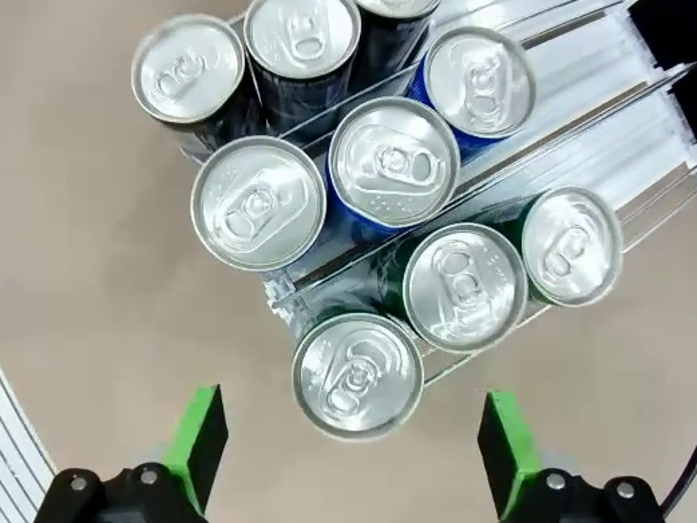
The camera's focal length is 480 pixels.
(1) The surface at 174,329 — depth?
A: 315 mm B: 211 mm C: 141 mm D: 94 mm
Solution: A
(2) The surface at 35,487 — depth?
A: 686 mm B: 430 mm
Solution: B
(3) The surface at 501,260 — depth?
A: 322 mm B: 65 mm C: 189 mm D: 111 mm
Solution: C
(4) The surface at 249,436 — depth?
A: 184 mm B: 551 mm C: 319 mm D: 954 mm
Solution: C
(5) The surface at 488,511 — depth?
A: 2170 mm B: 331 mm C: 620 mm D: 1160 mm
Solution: B
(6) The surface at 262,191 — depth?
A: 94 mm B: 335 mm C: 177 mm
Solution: C
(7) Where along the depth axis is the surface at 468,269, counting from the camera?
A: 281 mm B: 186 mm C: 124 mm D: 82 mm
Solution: B
